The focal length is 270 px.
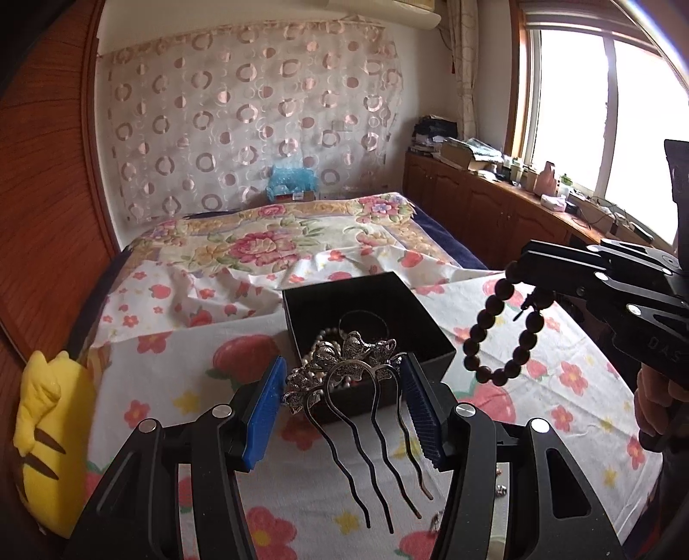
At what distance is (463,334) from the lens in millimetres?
301

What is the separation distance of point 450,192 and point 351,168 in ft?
2.614

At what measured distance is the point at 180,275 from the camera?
78.5cm

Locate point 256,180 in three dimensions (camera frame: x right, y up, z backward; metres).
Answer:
(-0.660, 0.847, -1.796)

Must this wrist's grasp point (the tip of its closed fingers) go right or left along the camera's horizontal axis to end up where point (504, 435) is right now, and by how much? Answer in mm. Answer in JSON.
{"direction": "right", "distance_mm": 51}

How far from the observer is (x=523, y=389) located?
0.764 feet

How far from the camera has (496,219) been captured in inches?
52.92

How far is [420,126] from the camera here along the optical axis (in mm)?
1816

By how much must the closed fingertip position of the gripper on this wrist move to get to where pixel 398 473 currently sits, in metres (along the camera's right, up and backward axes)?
(0.044, -0.111, -0.044)

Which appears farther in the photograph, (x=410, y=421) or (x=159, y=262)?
(x=159, y=262)

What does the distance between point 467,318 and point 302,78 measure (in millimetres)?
1962

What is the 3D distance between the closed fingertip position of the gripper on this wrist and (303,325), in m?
0.159

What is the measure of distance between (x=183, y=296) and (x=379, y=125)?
6.155 feet

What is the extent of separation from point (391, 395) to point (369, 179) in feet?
6.853

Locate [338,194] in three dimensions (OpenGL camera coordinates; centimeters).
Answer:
(-4.6, 79.1, -203.7)

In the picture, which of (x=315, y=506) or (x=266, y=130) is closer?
(x=315, y=506)

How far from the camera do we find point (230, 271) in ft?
2.718

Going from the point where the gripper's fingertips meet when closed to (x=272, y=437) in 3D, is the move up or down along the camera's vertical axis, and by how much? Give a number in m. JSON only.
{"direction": "down", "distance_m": 0.089}

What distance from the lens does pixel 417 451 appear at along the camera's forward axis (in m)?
0.190

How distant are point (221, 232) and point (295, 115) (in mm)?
1148

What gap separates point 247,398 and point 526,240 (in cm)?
152.9

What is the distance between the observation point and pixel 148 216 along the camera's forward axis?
1.580 metres

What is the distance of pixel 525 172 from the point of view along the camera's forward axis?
1.333 metres

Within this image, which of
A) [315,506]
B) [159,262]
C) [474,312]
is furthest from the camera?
[159,262]

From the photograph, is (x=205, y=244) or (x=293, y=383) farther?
(x=205, y=244)

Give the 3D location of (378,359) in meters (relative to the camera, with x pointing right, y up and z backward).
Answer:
(0.016, -0.030, -0.117)

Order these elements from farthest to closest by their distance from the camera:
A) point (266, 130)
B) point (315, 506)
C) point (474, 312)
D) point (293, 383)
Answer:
point (266, 130), point (474, 312), point (315, 506), point (293, 383)
